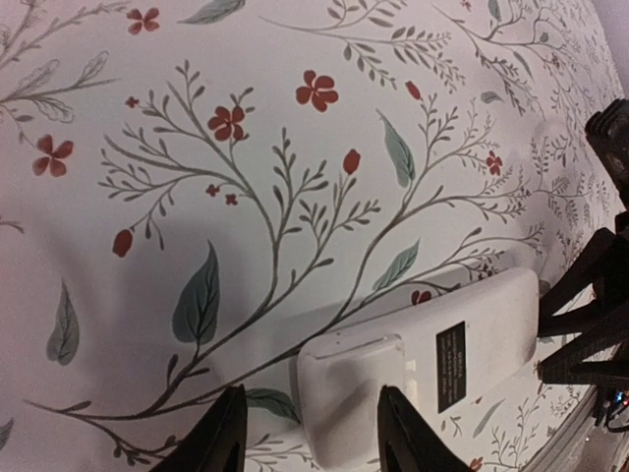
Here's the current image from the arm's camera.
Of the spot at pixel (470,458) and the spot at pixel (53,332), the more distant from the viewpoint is the spot at pixel (470,458).
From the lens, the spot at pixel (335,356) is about 10.0 centimetres away.
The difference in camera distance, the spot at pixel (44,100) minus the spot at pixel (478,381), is -4.8 centimetres.
